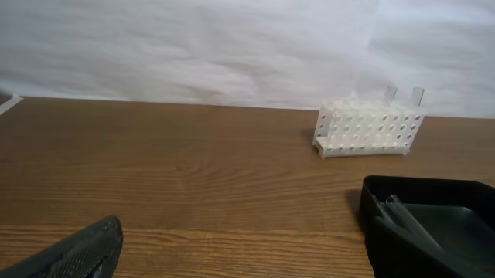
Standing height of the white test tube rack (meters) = 0.094
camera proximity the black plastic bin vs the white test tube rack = black plastic bin
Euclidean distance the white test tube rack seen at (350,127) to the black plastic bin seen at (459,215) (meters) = 0.193
